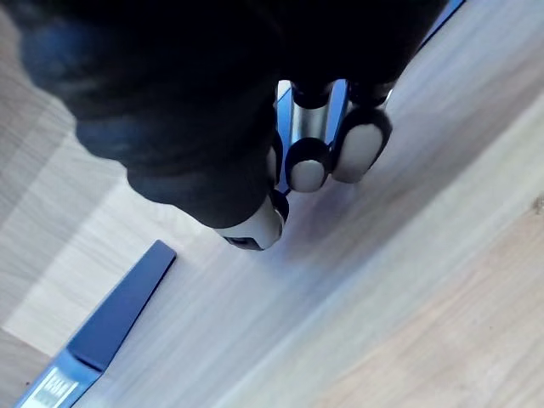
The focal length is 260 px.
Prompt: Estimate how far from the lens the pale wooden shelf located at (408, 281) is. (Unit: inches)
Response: 3.2 in

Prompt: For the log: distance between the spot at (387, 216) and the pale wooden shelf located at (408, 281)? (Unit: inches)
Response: 1.2 in

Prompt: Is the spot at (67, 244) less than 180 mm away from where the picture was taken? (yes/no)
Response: No

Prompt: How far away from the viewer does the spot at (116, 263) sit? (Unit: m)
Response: 0.433 m

